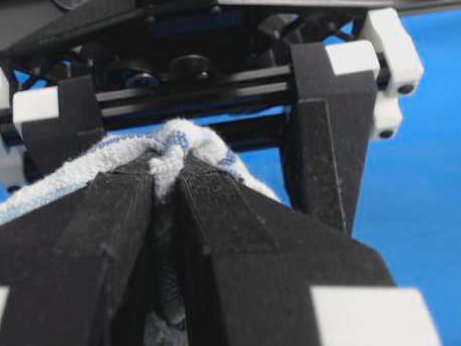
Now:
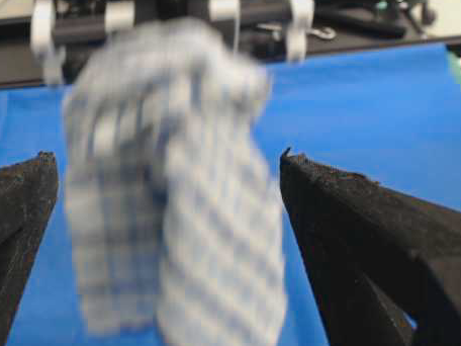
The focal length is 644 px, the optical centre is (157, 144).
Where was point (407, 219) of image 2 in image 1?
on the gripper
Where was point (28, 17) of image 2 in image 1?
out of view
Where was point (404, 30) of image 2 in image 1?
out of view
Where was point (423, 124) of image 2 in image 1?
out of view
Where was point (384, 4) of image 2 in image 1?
out of view
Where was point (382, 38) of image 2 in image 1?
out of view
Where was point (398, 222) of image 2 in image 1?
on the gripper
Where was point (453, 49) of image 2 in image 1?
out of view
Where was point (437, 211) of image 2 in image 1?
on the gripper
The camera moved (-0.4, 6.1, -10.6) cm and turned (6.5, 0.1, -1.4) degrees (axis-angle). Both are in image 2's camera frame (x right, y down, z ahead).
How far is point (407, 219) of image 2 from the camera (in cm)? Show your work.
Match in image 1: it moves with the camera, so can't triangulate
Depth ≈ 10.9 cm
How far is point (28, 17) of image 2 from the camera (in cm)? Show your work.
Match in image 1: out of view, so can't triangulate
Depth ≈ 92.4 cm
